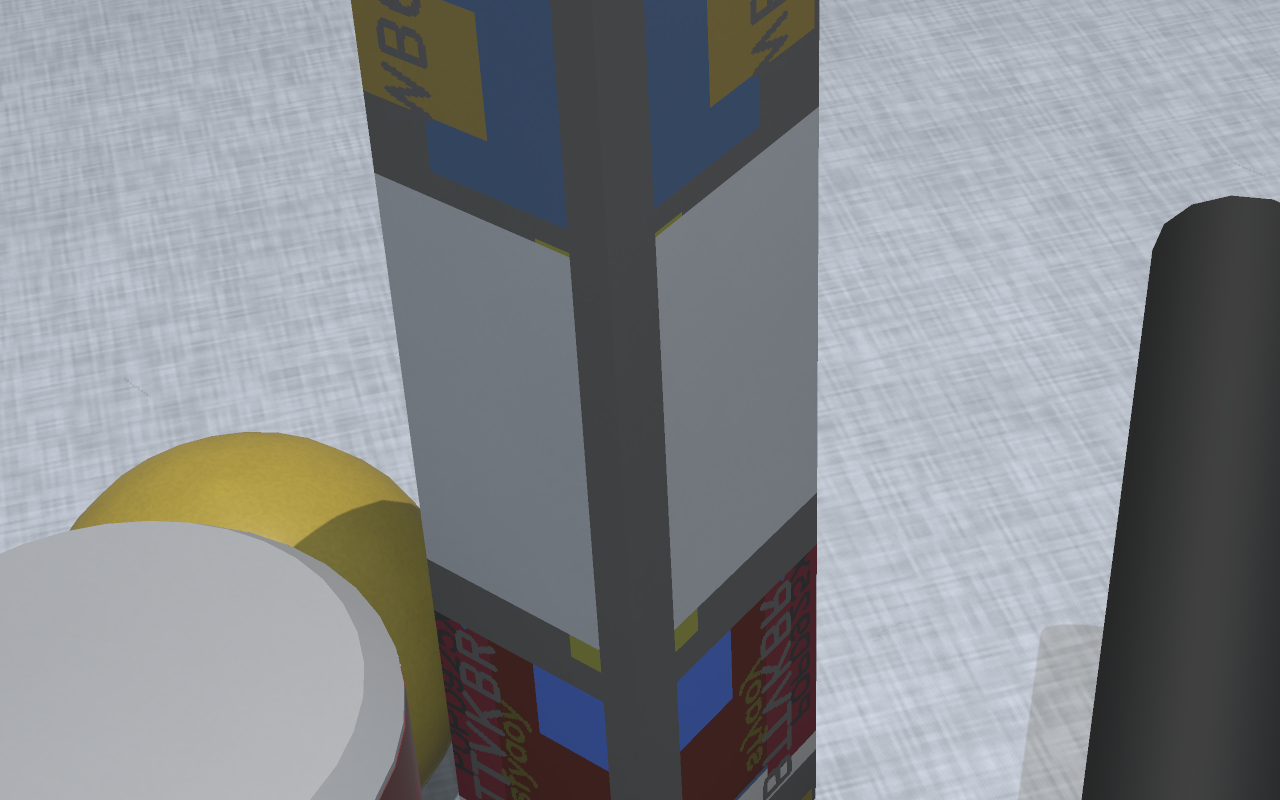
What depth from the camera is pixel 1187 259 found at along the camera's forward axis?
287 mm

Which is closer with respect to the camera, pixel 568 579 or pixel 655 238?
pixel 655 238

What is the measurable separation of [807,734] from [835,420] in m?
0.10

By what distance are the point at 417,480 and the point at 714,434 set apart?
4.5 cm

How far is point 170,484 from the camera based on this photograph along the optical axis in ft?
1.23

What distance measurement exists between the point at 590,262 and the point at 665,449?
0.120ft

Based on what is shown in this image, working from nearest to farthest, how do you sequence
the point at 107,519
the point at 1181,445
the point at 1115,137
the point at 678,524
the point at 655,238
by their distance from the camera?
the point at 1181,445 → the point at 655,238 → the point at 678,524 → the point at 107,519 → the point at 1115,137

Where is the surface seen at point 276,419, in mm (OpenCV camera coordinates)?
(-74, 4, 493)

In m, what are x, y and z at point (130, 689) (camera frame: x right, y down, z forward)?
(-0.056, 0.032, 0.268)

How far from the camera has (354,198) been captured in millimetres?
553

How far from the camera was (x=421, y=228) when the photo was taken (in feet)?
1.03

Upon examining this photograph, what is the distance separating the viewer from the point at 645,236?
29.8 cm

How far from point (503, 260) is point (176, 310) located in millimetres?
232

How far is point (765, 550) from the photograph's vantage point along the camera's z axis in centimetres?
35.8

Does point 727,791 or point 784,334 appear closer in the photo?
point 784,334

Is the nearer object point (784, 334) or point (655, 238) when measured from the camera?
point (655, 238)

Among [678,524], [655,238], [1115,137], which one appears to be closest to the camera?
[655,238]

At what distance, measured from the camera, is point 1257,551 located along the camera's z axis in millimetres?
258

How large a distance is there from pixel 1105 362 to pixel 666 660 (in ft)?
0.59

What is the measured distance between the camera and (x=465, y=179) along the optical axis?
0.993 feet

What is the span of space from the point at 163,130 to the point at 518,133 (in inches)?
12.00

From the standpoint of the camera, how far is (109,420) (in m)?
0.50

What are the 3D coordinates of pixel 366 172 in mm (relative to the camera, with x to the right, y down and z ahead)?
(-63, -52, 561)
